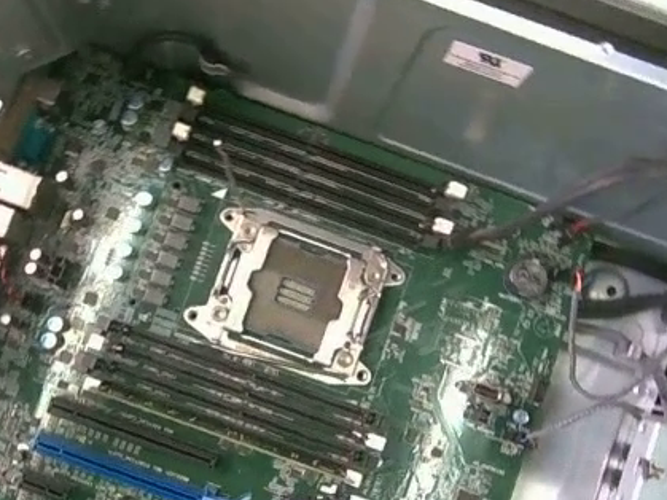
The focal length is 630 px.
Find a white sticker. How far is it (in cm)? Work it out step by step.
Position in the image: (489, 66)
Opposite edges: (446, 50), (526, 78)
Size in pixels = √((526 - 446)² + (78 - 50)²) = 85 px
Physical size ≈ 3.1 cm
Distance from the camera = focal length × physical size / size in pixels = 630 × 3.1 / 85 = 23.0 cm
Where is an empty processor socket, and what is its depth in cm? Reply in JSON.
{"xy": [290, 293], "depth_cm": 33.1}
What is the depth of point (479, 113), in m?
0.273
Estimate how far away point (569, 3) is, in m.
0.191
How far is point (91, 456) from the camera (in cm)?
31.7
